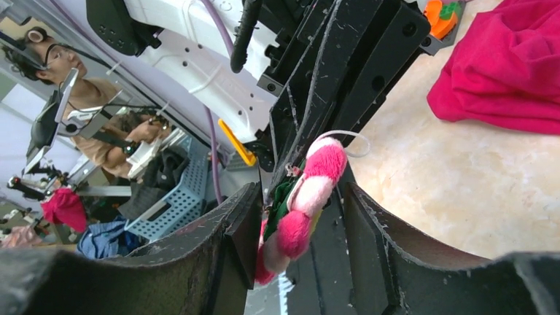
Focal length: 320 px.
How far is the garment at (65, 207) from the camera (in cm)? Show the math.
Physical size ≈ 24.5 cm
Endpoints: (60, 223), (72, 191)
Apparent size = √((72 - 60)² + (223 - 191)²) = 34 px
Distance = focal length · physical size / apparent size = 320 · 24.5 / 34 = 230.6 cm
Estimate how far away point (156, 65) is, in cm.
42.4
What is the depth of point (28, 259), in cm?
3.3
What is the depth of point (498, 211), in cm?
33.9
